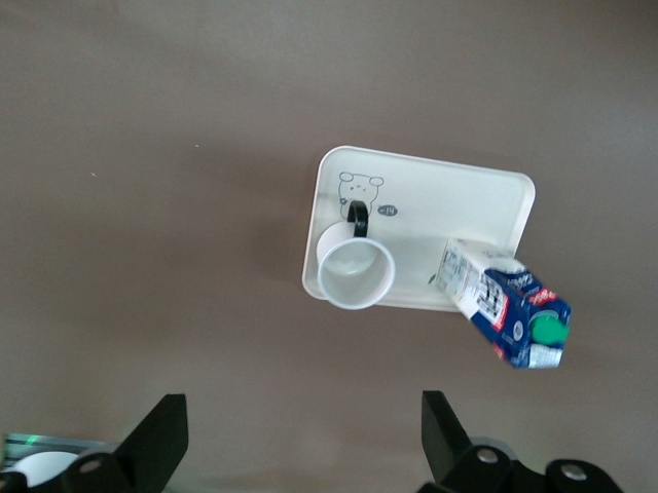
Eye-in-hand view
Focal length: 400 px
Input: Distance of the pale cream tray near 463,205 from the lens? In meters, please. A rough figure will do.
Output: Depth: 0.56 meters.
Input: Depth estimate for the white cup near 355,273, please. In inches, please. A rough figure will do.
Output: 23 inches, roughly.
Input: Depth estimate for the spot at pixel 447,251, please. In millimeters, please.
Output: Around 575 millimeters.
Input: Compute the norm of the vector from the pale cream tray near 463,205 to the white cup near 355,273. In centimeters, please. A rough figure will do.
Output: Looks like 18 centimeters.
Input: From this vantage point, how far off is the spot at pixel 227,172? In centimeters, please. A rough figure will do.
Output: Roughly 51 centimeters.
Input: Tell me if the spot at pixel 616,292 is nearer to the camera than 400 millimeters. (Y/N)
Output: N
